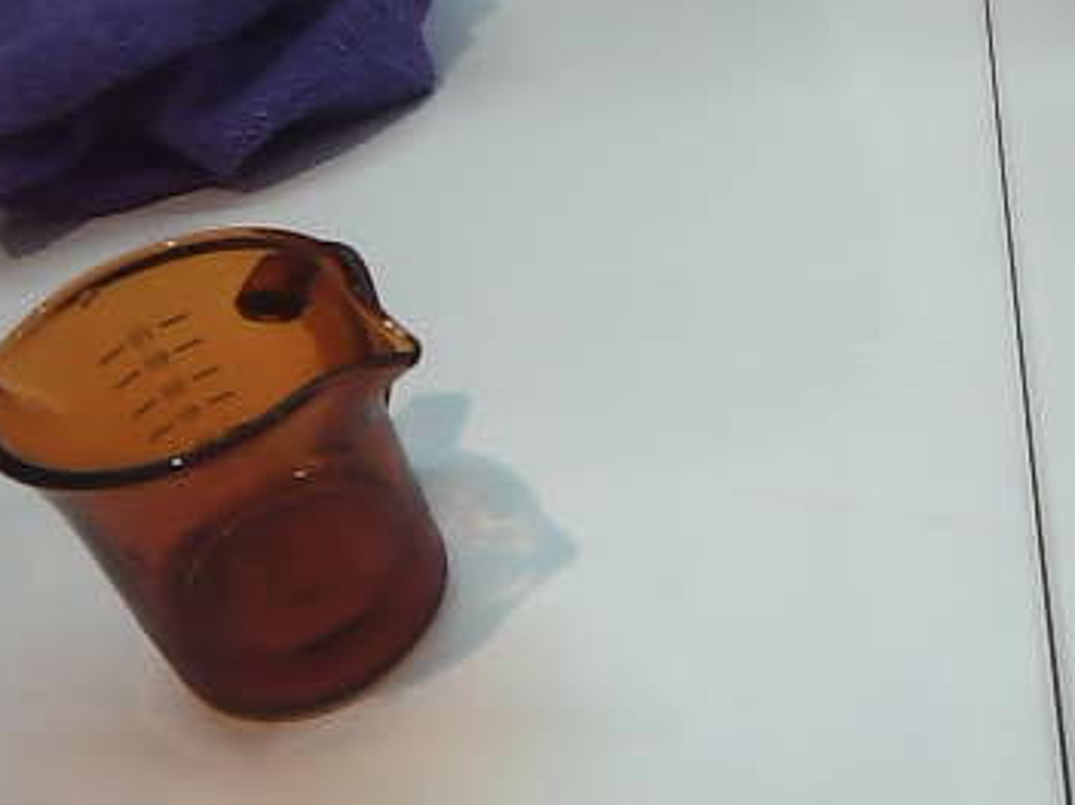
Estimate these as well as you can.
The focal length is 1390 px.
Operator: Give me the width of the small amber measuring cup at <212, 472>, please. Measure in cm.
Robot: 5.8 cm
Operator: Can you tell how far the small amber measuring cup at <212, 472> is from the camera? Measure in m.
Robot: 0.193 m
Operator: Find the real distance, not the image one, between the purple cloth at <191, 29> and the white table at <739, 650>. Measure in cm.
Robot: 22.1 cm
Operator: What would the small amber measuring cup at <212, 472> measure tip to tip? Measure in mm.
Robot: 81 mm
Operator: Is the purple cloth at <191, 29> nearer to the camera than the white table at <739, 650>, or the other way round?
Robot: the white table
